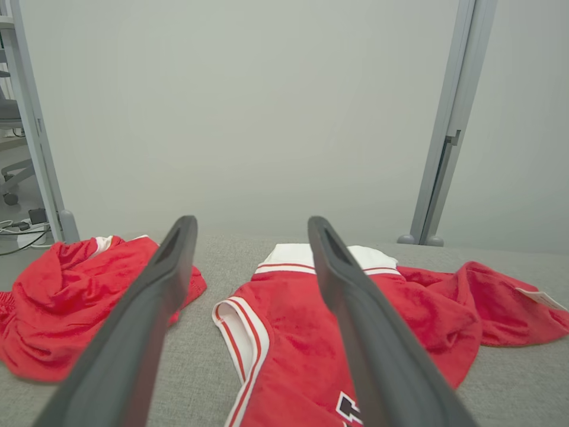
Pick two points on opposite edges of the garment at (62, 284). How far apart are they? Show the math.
Real size ≈ 15.2 cm
Endpoints: (6, 364), (96, 238)
Apparent size = √((96 − 6)² + (364 − 238)²) = 155 px
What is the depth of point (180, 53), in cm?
63.9
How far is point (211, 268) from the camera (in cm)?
37.7
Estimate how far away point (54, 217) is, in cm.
90.4
